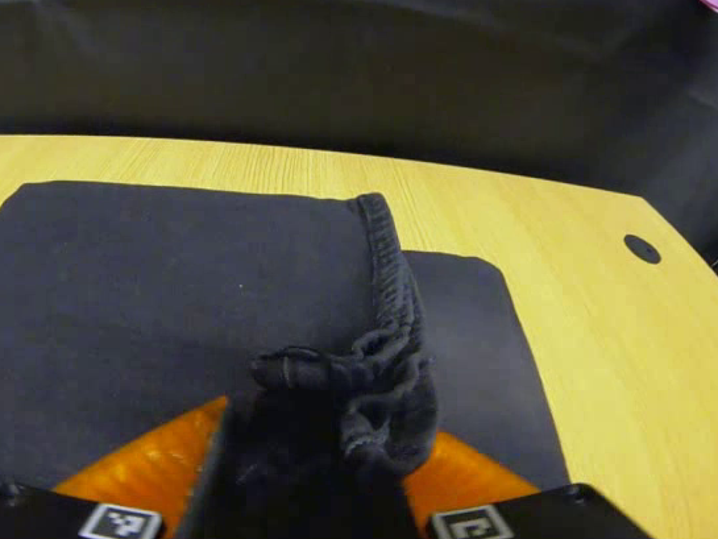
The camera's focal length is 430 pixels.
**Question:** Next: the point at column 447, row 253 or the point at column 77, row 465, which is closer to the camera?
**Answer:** point at column 77, row 465

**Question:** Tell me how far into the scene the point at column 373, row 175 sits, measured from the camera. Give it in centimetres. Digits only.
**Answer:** 40.0

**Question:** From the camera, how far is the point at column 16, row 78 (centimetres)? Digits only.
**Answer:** 30.0

